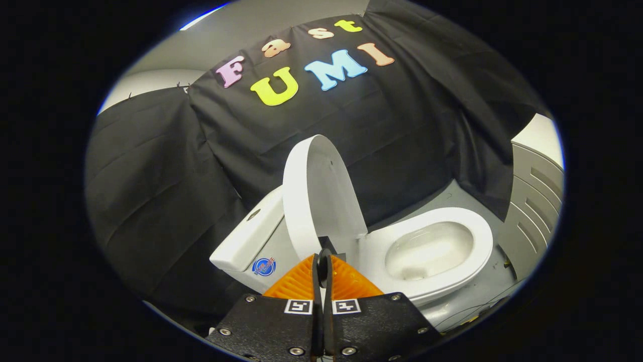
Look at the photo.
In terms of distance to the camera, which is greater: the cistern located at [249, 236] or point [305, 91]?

Point [305, 91]

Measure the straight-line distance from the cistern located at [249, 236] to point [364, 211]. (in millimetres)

1006 mm

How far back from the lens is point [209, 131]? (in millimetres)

948 mm

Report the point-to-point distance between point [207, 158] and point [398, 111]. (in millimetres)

1403 mm

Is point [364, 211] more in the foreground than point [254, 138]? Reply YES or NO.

NO

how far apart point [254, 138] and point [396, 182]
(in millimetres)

1065 mm

